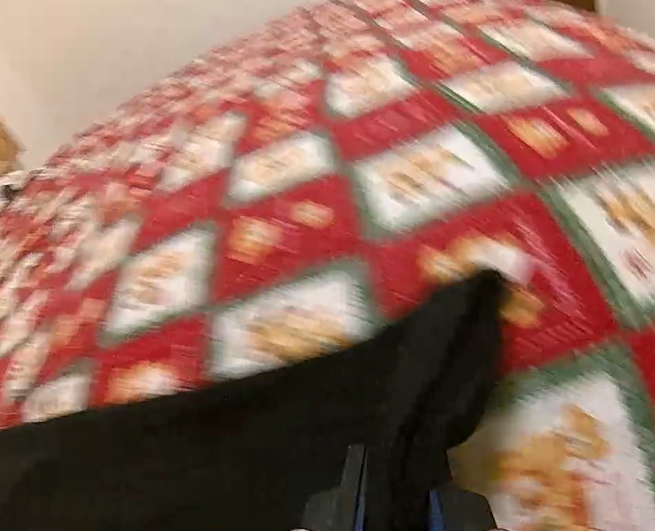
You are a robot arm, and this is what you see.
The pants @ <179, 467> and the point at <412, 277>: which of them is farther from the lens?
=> The point at <412, 277> is the more distant one.
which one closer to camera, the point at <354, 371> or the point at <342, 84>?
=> The point at <354, 371>.
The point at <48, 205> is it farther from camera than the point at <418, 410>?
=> Yes
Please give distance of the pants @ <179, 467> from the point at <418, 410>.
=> Straight line: 121 millimeters.
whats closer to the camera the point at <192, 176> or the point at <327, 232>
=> The point at <327, 232> is nearer.
